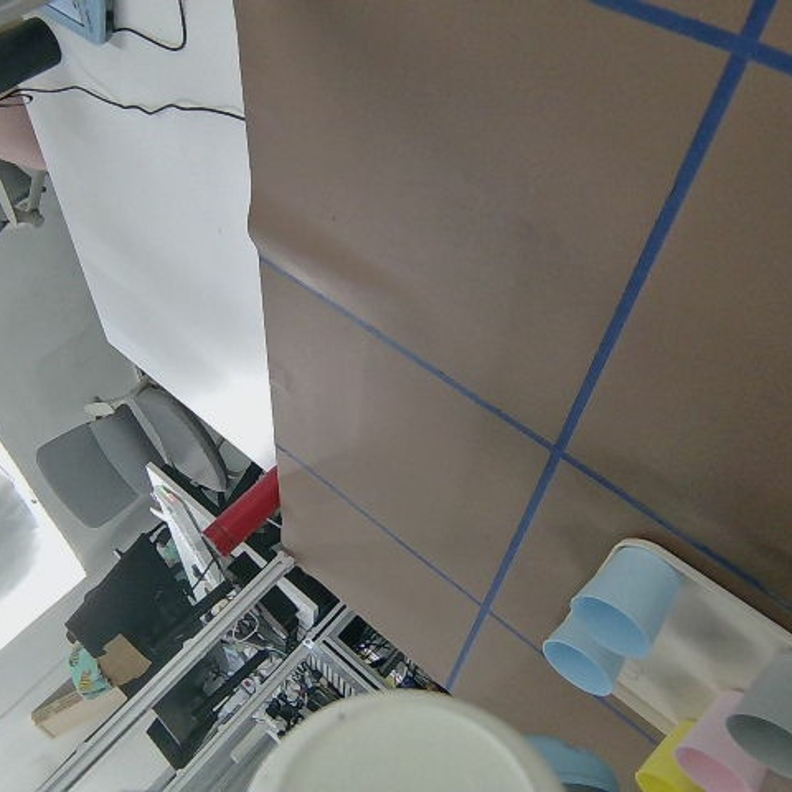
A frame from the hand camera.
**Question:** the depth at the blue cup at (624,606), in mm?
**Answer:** Somewhere near 660 millimeters.

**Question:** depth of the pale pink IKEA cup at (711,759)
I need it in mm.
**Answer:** Approximately 734 millimeters.

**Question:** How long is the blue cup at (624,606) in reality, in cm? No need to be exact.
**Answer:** Roughly 10 centimeters at its longest.

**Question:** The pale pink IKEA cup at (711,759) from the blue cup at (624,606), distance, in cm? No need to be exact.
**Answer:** They're about 22 centimeters apart.

